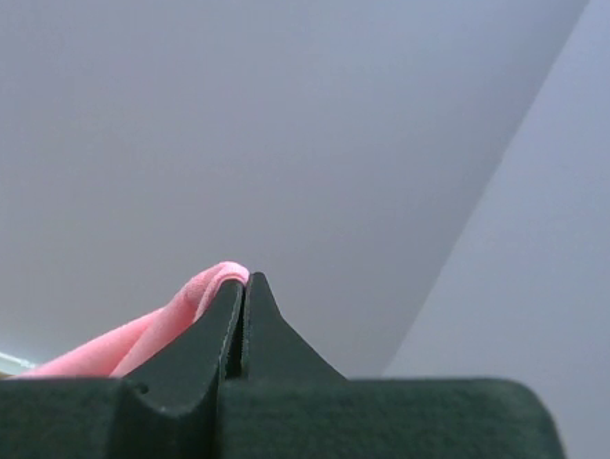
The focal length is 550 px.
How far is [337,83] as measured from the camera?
0.678 meters

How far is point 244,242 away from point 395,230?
0.698ft

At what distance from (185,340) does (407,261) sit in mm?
721

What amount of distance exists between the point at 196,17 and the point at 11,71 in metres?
0.252

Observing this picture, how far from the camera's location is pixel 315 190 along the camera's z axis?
0.744 meters

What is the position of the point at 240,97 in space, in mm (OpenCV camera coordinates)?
(-82, -167, 685)

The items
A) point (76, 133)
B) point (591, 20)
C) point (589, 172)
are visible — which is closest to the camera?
point (589, 172)

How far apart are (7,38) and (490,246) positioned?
0.661m

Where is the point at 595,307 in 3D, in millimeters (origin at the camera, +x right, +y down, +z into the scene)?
(268, 72, 524)

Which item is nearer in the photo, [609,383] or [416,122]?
[609,383]

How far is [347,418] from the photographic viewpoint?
1.31 inches

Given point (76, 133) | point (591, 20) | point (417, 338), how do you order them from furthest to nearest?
point (417, 338), point (76, 133), point (591, 20)

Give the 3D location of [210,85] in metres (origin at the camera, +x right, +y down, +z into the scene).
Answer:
(-0.119, -0.182, 0.676)

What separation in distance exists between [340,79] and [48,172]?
41.6cm

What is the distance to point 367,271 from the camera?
805mm

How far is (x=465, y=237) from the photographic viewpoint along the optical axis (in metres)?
0.767

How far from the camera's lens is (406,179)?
73.8 centimetres

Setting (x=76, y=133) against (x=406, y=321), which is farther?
(x=406, y=321)

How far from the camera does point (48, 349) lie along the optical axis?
879mm

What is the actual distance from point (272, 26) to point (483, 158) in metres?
0.320

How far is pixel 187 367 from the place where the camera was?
0.083m

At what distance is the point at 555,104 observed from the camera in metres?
0.659

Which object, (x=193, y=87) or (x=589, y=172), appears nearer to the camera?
(x=589, y=172)
